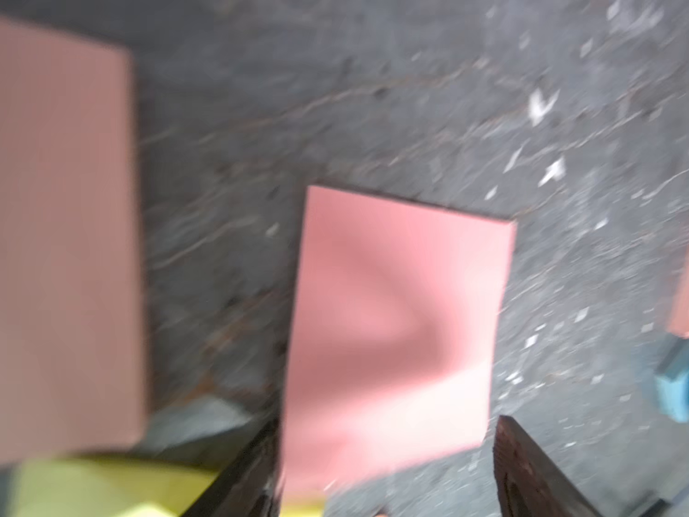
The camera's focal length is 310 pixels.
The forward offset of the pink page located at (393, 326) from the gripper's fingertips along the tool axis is 1.7 cm.
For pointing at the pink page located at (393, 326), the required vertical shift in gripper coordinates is up.
